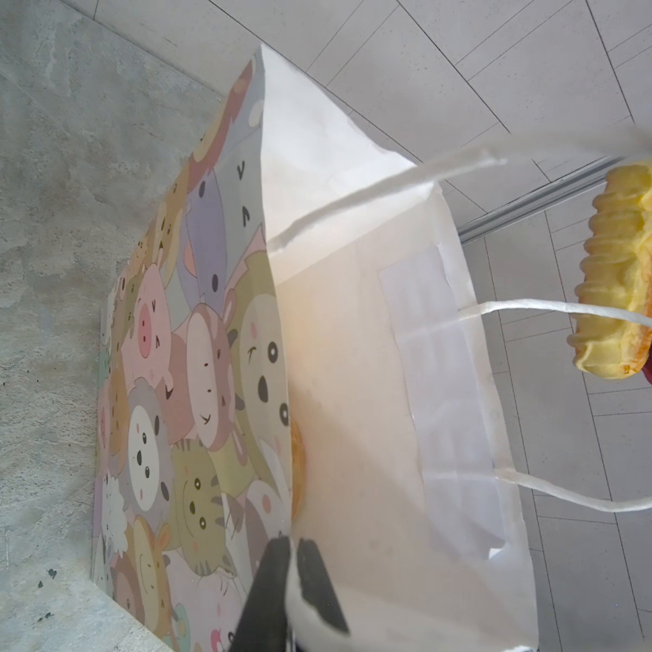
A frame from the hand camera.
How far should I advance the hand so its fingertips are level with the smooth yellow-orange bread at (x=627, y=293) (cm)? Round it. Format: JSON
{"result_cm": 18}
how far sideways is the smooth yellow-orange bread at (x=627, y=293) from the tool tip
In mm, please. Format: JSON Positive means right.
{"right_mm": 238}
